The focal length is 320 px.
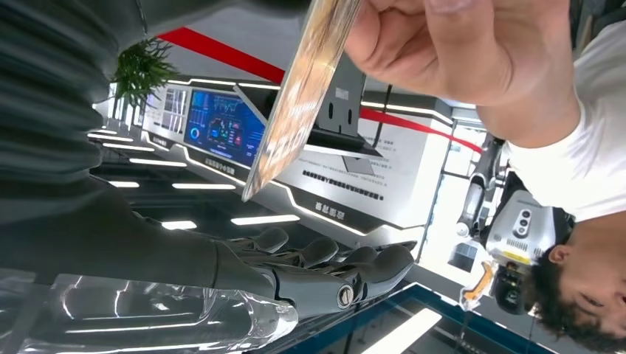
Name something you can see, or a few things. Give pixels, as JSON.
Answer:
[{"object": "ID card", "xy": [306, 88]}]

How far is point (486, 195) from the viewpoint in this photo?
1.76 metres

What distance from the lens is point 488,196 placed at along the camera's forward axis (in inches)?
70.23
